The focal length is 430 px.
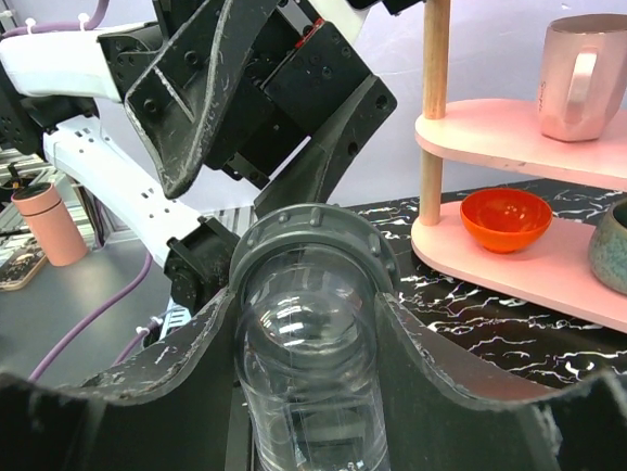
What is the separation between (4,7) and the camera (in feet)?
1.947

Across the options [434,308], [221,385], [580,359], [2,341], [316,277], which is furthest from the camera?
[2,341]

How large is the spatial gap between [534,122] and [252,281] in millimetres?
483

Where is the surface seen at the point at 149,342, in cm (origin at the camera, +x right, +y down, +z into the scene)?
(-21.5, 14.0, 55.1)

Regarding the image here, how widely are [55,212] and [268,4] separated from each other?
655mm

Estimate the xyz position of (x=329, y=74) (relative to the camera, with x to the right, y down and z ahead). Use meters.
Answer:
(0.008, -0.086, 0.227)

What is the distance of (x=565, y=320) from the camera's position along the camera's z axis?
1.635 feet

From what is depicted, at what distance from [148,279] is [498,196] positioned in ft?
1.757

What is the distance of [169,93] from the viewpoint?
0.198 meters

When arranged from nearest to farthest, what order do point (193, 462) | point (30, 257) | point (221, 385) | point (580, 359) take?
1. point (193, 462)
2. point (221, 385)
3. point (580, 359)
4. point (30, 257)

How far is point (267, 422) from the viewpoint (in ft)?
0.499

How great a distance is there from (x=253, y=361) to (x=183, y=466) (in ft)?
0.218

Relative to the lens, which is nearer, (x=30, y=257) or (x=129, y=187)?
(x=129, y=187)

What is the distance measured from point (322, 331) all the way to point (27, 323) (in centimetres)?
64.0

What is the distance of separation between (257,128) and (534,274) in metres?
0.441

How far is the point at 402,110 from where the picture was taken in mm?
722

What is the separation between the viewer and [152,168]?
2.470 ft

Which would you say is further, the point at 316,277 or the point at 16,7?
the point at 16,7

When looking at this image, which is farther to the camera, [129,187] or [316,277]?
[129,187]

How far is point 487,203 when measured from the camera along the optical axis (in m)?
0.585

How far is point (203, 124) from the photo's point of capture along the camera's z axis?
162 mm

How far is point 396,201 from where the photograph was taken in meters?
0.766

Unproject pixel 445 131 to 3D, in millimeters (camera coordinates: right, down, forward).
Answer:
(160, -126, 518)
